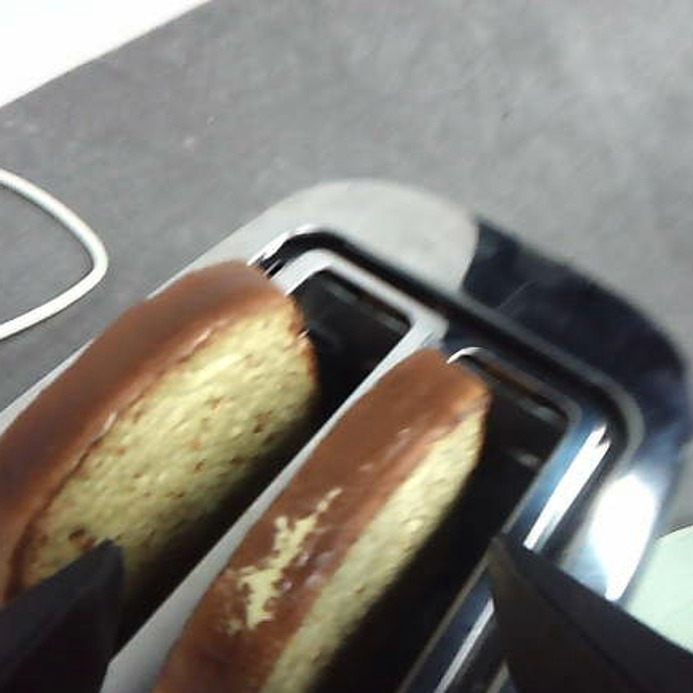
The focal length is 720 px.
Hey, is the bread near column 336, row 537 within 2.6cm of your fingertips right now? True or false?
True.
